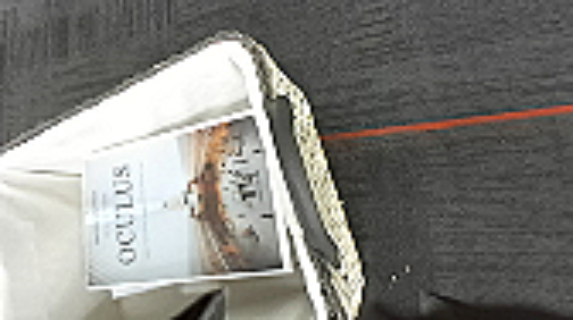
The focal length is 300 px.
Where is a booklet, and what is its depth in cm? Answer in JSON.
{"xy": [185, 222], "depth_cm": 33.7}
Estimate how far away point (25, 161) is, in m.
0.372
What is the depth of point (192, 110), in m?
0.355
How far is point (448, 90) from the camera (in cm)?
35.5
